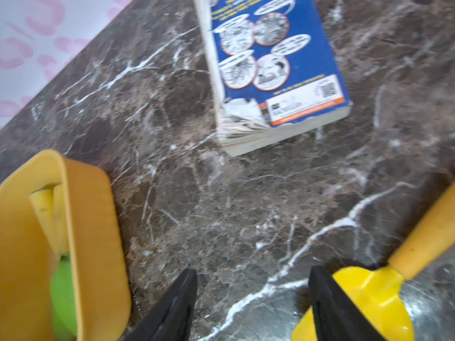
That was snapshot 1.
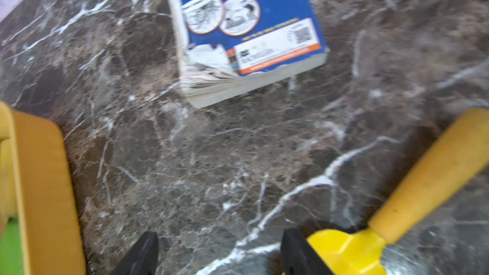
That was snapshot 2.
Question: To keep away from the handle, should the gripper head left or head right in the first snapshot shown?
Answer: left

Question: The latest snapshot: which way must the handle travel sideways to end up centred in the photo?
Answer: left

